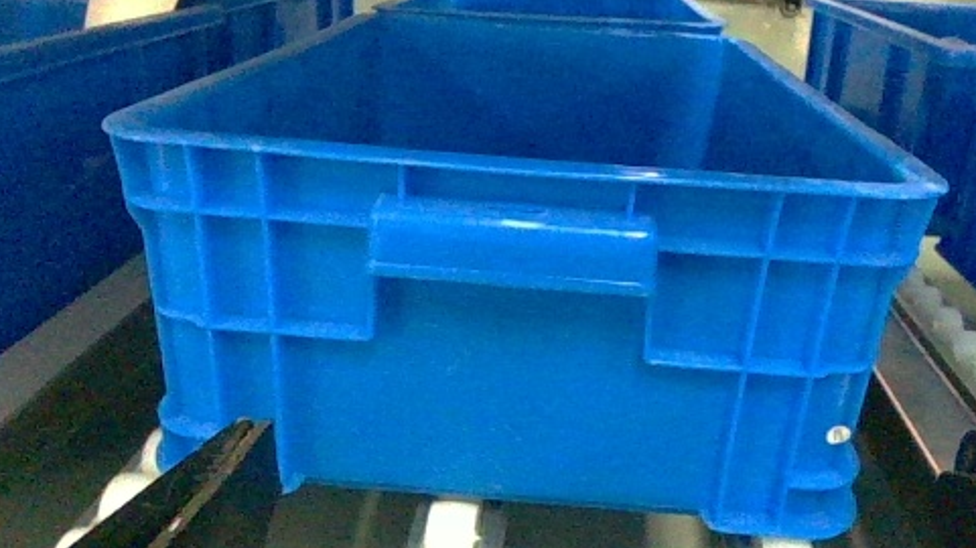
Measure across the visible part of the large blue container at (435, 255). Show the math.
Physical size: about 29.6 cm
Opposite edges: (141, 227), (890, 300)
Size in the image = sqrt((890 - 141)^2 + (300 - 227)^2) = 753 px
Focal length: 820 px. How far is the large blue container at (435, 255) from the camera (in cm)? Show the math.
Distance = focal length * physical size / size in the image = 820 * 29.6 / 753 = 32.2 cm
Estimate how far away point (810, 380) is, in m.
0.325
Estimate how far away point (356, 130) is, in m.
0.662
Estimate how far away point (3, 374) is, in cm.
41.7
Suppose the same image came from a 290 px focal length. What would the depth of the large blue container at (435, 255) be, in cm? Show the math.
Distance = focal length * physical size / size in the image = 290 * 29.6 / 753 = 11.4 cm
